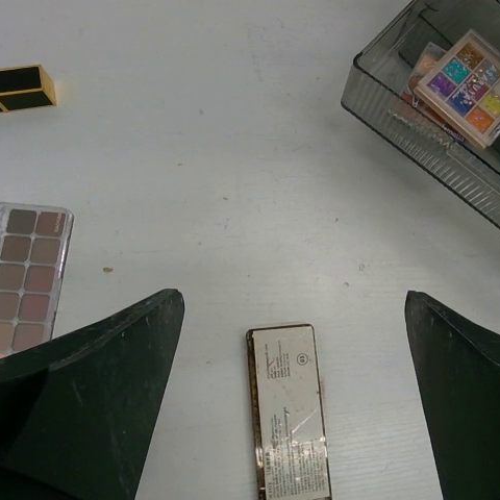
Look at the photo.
Query: To separate the gold lipstick tube from the gripper, is it good advice to move the gold lipstick tube toward the camera image's right?
a) yes
b) no
Result: b
Query: If this photo were flipped horizontally, left to right, would the long beige-brown palette at (289,411) be on the left or right side of the gold lipstick tube?
a) left
b) right
Result: a
Query: In a left-right flipped copy of this picture, which side would the multicolour square palette at (473,85) be on relative to the long beige-brown palette at (289,411), right or left?
a) right
b) left
Result: b
Query: If this photo were printed mirror-reversed across a two-page spread, which page would the multicolour square palette at (473,85) be on, left or right?
a) left
b) right
Result: a
